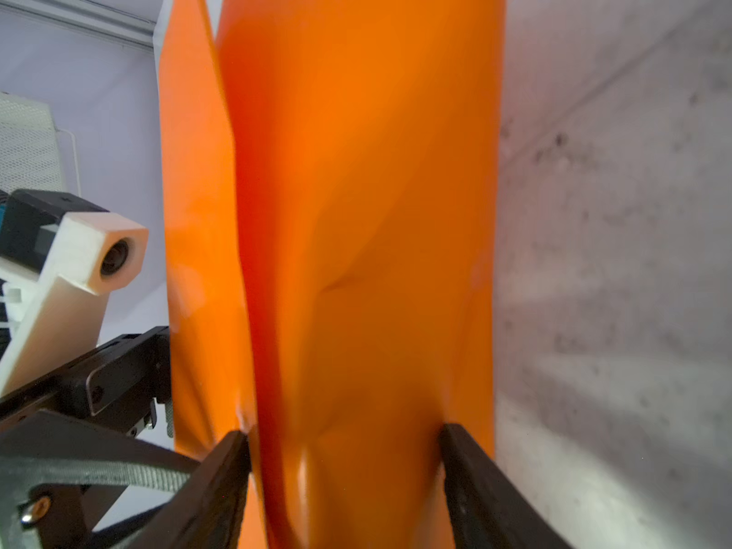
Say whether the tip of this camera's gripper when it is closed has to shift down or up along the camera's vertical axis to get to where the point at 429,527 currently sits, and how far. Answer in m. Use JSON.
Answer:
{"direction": "down", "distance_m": 0.017}

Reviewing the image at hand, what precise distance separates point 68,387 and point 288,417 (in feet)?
0.42

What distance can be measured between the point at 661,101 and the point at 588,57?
2.0 centimetres

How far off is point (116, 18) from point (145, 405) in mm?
570

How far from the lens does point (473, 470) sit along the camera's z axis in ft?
0.25

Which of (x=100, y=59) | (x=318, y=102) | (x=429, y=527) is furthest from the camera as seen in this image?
(x=100, y=59)

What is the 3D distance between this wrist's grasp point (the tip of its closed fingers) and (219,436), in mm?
45

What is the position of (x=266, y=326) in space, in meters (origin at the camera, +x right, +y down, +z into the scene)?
(-0.025, 0.012, 0.076)

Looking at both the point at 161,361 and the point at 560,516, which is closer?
the point at 560,516

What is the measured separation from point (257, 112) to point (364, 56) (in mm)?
25

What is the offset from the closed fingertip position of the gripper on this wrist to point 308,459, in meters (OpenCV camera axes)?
(-0.006, -0.005, -0.018)

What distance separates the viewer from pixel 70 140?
1.384 ft

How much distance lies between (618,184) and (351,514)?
4.09 inches

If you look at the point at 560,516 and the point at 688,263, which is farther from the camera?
the point at 560,516

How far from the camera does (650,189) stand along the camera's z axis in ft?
0.26

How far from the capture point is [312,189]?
6.5cm

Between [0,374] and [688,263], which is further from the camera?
[0,374]

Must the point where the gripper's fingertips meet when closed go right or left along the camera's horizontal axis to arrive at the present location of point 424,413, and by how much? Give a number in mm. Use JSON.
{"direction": "right", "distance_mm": 24}

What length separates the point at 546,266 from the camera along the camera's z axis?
98 mm

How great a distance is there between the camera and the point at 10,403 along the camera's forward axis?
0.392 feet

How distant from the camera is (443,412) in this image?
90 mm

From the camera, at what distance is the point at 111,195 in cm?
47.3

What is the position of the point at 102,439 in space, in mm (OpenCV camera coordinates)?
(-100, 58, 110)

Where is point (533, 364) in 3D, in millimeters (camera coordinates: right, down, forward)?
(53, 27, 105)

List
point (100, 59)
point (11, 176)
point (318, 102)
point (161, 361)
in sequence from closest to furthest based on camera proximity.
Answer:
point (318, 102) < point (161, 361) < point (11, 176) < point (100, 59)

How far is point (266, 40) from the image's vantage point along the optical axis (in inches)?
2.42
